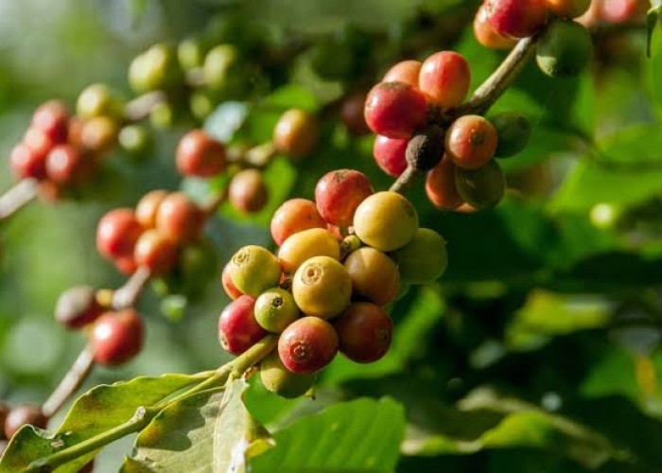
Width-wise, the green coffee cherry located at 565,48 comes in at 0.013 meters.
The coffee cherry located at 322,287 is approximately 0.014 meters in width.
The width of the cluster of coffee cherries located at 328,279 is 0.053 meters.
